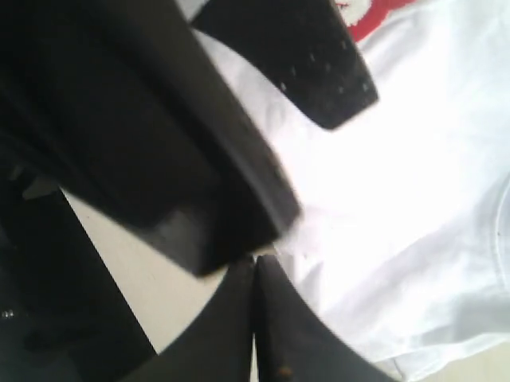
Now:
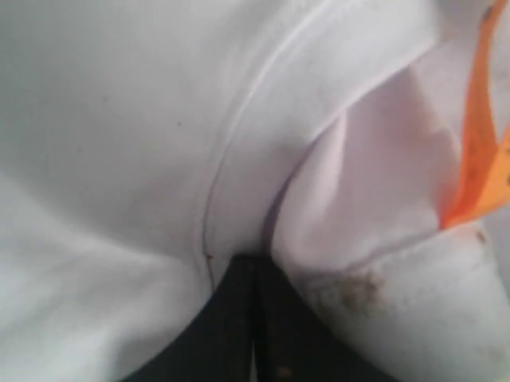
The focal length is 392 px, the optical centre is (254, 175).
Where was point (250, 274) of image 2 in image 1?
on the gripper
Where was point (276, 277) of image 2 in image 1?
on the gripper
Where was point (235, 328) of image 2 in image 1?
on the gripper
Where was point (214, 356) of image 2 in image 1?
on the gripper
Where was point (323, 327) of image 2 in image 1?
on the gripper
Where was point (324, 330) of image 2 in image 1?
on the gripper
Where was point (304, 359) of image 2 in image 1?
on the gripper
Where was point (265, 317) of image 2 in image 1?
on the gripper
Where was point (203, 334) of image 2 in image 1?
on the gripper
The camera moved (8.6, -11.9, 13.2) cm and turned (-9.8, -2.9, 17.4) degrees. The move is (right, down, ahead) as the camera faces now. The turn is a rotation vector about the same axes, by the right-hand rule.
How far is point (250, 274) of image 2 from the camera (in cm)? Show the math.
Same point in image 1: it moves with the camera, so can't triangulate
Depth ≈ 10.2 cm
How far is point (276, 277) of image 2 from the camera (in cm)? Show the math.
Same point in image 1: it moves with the camera, so can't triangulate
Depth ≈ 10.0 cm
